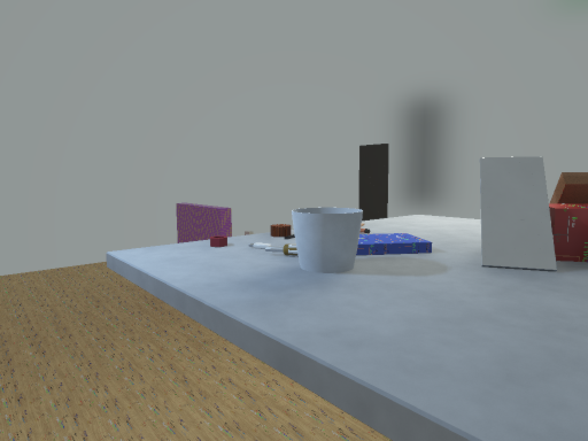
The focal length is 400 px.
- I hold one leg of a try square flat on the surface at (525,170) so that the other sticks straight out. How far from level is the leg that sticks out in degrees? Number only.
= 40
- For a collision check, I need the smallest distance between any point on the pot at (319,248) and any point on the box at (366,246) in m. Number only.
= 0.047
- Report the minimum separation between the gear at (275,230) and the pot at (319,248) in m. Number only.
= 0.248
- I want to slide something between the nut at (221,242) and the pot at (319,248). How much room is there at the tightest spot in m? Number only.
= 0.207
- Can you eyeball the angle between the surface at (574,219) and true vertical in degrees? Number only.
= 0
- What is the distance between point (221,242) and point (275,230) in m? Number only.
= 0.157
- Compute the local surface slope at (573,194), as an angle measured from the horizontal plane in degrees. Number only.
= 49
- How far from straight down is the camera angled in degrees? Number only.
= 83
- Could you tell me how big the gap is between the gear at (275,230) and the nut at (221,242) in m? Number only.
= 0.129
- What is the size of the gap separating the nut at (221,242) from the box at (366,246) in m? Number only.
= 0.210
